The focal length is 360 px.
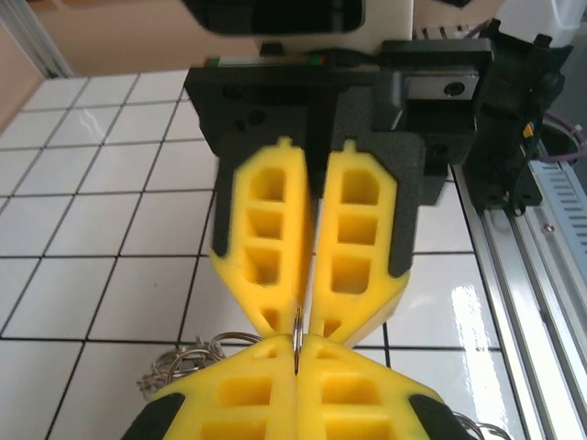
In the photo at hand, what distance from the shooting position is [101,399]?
1.085ft

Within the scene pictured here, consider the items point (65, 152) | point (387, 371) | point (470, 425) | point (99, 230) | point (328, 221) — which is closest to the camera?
point (387, 371)

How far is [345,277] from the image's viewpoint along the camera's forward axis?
0.104 meters

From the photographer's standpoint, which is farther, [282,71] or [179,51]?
[179,51]

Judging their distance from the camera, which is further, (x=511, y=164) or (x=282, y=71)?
(x=511, y=164)

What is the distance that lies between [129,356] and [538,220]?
0.447 metres

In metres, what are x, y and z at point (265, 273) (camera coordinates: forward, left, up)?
(0.112, 0.008, -0.016)

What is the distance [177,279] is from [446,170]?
32.7 cm

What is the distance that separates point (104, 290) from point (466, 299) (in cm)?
38.0

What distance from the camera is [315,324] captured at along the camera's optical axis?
97 millimetres

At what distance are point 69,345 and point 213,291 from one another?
0.505ft

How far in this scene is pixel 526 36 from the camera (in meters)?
0.325

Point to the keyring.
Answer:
(298, 323)

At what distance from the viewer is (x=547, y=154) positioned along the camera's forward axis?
443mm

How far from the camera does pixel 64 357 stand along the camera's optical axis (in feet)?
1.175

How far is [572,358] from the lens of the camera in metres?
0.307

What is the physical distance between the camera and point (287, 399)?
0.205 ft

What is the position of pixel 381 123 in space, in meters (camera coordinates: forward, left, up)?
(0.104, -0.026, 0.028)
